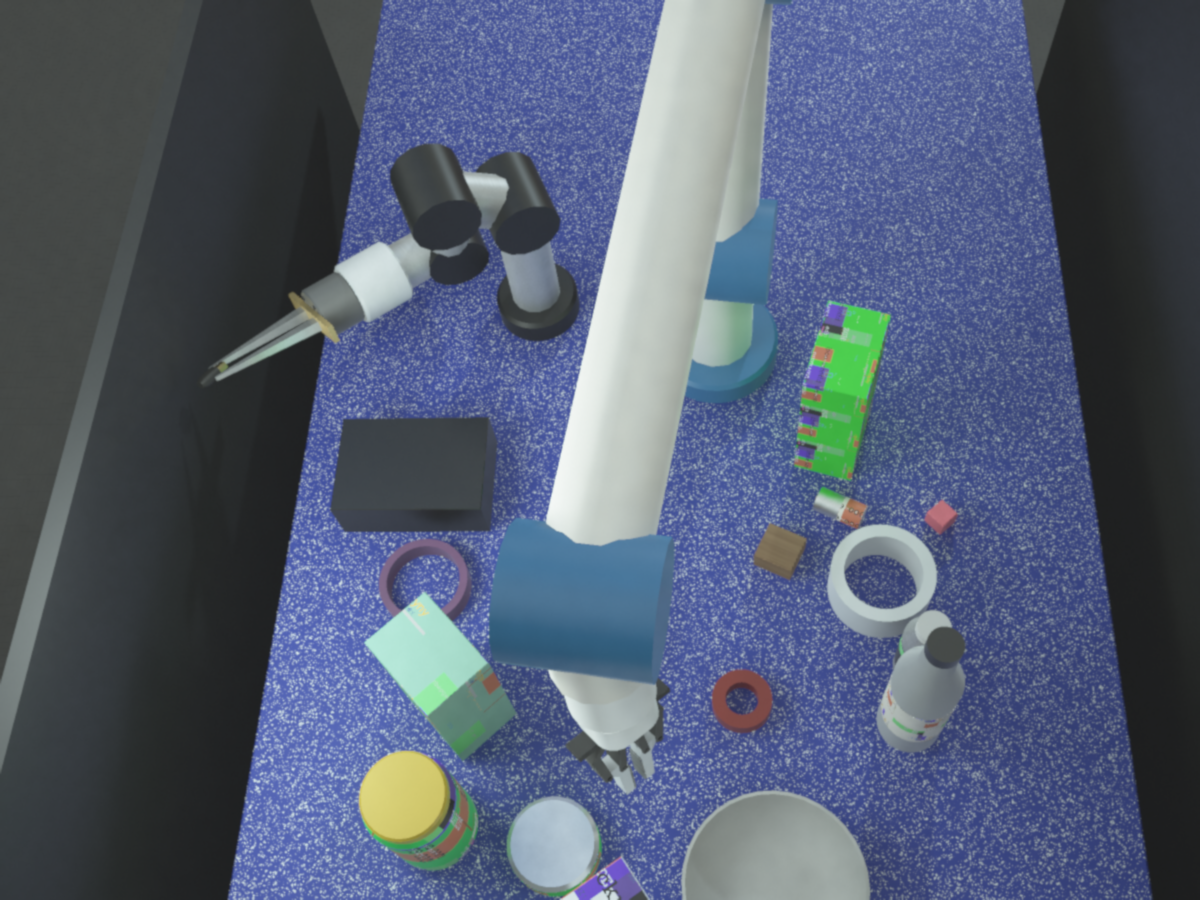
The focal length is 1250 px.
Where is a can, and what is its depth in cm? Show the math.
Pixel: (554, 846)
Endpoints: (515, 872), (592, 818)
Size in pixels = sqrt((592 - 515)^2 + (872 - 818)^2) = 94 px
True size: about 8.4 cm
Distance from the camera = focal length * true size / size in pixels = 1250 * 8.4 / 94 = 111.7 cm
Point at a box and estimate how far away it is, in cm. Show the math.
Pixel: (840, 389)
Endpoints: (803, 382), (872, 398)
Size in pixels = sqrt((872 - 803)^2 + (398 - 382)^2) = 71 px
True size: about 6.5 cm
Distance from the camera = focal length * true size / size in pixels = 1250 * 6.5 / 71 = 114.4 cm
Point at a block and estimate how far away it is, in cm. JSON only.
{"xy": [941, 517], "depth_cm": 126.7}
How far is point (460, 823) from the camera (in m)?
1.113
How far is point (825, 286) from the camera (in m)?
1.432
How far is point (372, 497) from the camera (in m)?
1.294
